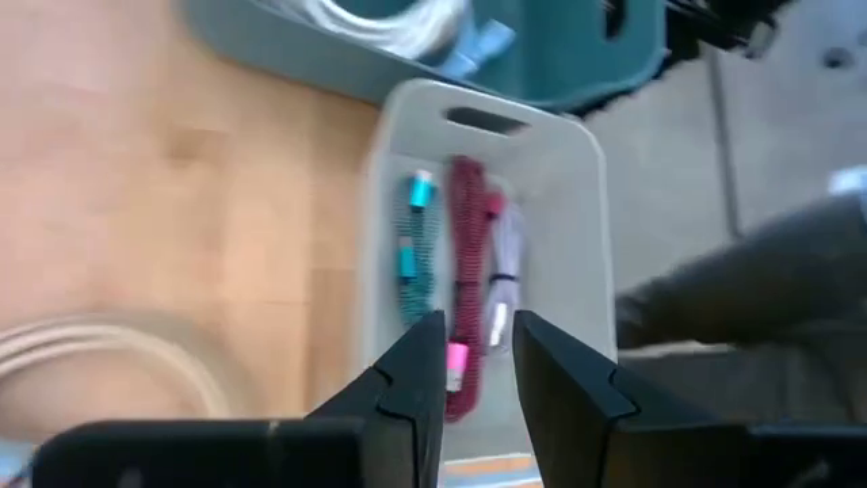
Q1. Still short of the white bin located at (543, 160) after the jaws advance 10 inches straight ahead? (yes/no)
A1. no

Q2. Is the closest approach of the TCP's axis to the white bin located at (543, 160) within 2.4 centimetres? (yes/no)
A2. no

